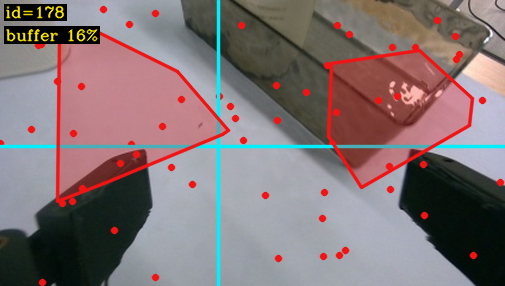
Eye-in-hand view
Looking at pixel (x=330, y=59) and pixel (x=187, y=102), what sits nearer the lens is pixel (x=187, y=102).
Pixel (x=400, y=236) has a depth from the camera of 21 cm.
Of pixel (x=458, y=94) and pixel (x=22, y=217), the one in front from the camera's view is pixel (x=22, y=217).
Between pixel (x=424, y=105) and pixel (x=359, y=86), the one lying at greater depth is pixel (x=359, y=86).
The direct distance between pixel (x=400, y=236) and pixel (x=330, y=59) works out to 20 cm.
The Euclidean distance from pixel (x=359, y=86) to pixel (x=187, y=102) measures 18 cm.
